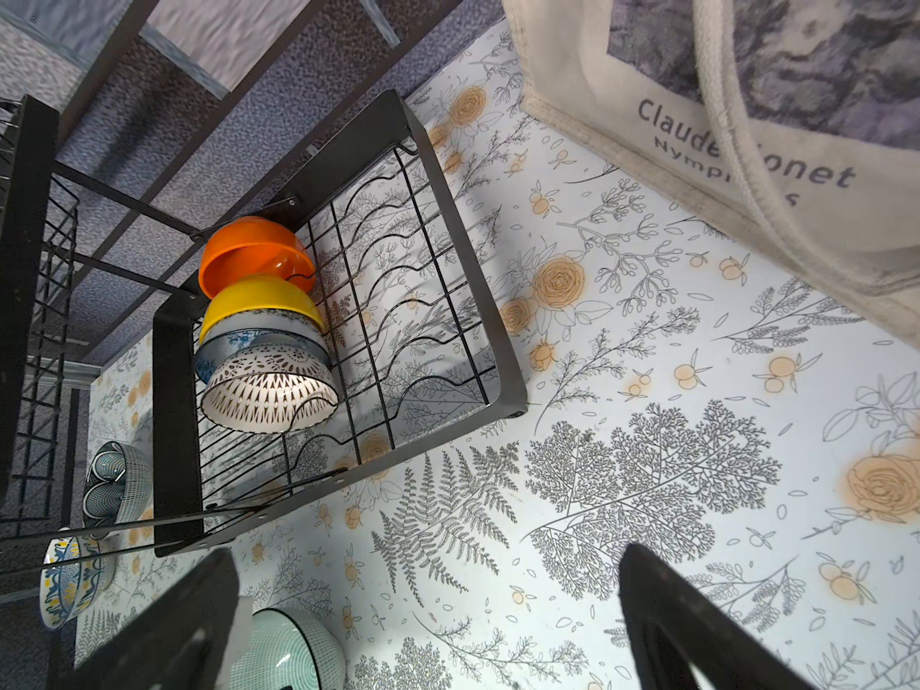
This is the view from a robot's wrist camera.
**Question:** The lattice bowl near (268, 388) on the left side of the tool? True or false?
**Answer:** true

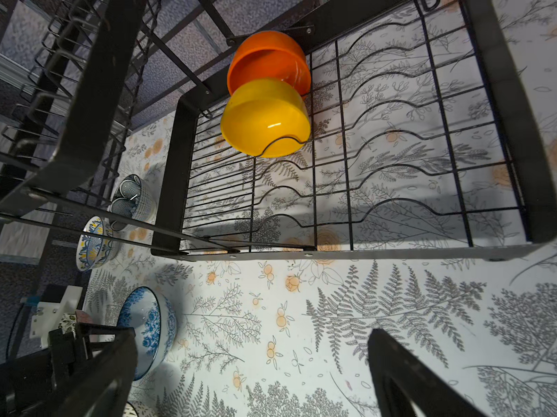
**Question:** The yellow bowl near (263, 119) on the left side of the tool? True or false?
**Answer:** false

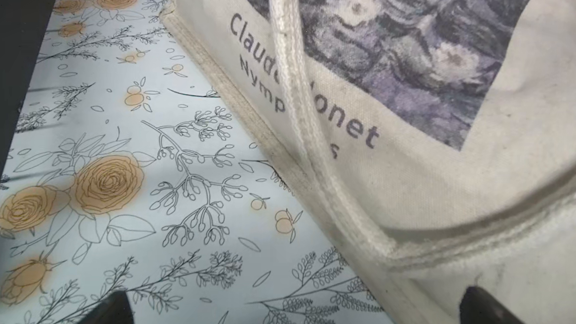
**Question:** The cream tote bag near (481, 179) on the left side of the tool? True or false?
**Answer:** false

